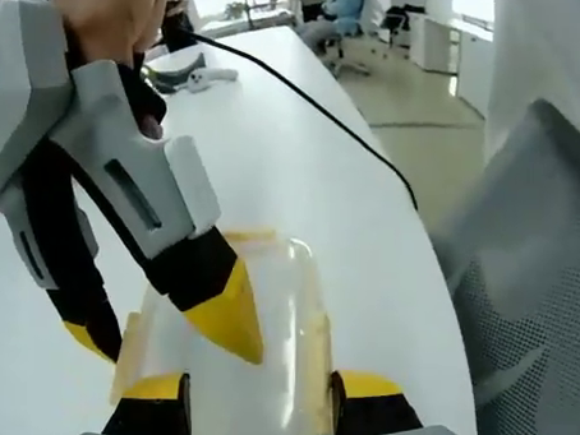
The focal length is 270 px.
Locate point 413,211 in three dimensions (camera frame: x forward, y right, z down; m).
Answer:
(0.269, 0.132, -0.010)

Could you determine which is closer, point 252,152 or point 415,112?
point 252,152

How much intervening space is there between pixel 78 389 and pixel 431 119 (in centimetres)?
250.7

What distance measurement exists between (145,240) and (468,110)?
2964 millimetres

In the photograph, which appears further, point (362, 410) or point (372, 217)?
point (372, 217)

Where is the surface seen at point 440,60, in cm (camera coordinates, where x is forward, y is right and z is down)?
(268.9, 198.5, -207.7)

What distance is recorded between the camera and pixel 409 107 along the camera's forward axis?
6.935ft

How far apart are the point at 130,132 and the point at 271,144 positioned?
1.076 feet

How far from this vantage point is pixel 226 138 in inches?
16.35

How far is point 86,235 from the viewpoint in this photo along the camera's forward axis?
0.111 meters

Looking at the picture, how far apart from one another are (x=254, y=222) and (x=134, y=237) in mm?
206

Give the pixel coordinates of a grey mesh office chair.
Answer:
(561, 311)

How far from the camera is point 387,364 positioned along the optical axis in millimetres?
171

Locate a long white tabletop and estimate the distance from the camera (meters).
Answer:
[279, 160], 0.352 meters

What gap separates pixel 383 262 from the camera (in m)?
0.232

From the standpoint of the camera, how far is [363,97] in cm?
228.6

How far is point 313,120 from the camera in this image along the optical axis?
42.0cm

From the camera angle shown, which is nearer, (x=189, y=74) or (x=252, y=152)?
(x=252, y=152)

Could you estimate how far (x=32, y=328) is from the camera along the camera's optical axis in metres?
0.206
